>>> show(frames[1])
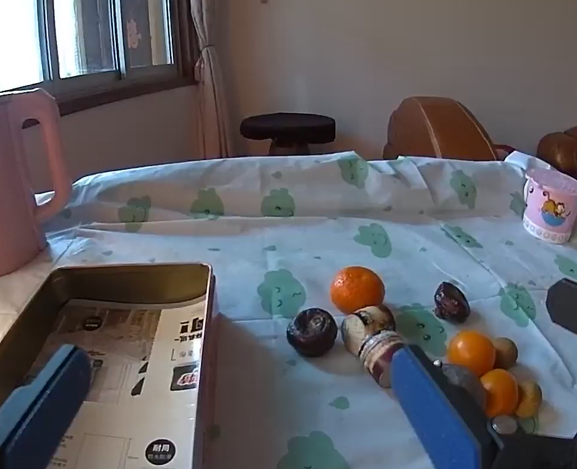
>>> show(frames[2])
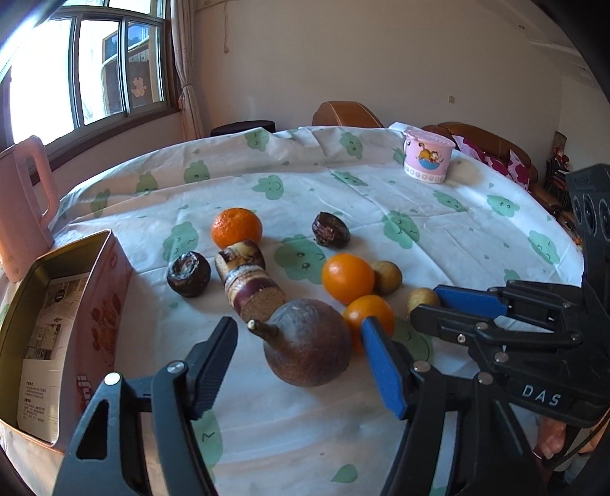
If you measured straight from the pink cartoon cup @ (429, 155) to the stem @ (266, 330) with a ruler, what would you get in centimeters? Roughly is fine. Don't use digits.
forty centimetres

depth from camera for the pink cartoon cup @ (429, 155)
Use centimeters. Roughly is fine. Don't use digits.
thirty-three centimetres

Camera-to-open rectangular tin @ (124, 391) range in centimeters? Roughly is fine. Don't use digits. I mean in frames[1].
twenty-two centimetres

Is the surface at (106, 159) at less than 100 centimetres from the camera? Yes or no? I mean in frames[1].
no

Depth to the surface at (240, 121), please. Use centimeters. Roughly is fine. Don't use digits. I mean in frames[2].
two hundred eleven centimetres

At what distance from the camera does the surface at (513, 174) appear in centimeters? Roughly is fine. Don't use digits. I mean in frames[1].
fifty-four centimetres

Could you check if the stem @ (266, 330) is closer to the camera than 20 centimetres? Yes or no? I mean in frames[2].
yes

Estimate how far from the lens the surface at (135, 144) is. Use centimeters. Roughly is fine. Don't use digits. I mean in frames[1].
one hundred seventy centimetres

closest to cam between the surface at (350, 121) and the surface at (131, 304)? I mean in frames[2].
the surface at (131, 304)

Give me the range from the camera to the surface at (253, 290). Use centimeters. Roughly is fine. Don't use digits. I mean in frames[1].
thirty-three centimetres

